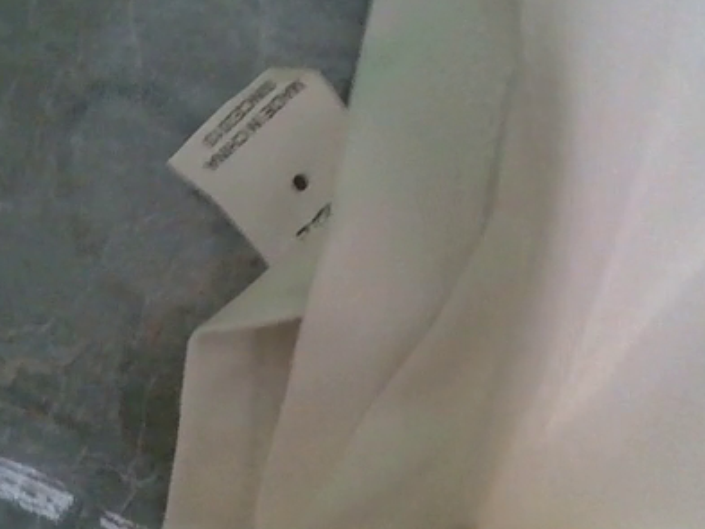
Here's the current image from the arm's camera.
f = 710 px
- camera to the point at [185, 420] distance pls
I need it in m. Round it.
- ~0.11 m.
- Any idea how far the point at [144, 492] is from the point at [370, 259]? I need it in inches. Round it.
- ~2 in.
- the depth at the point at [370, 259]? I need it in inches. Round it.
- ~4 in.
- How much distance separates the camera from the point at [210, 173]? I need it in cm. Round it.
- ~11 cm.
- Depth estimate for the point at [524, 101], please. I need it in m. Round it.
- ~0.10 m.
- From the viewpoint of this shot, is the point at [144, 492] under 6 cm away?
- No.
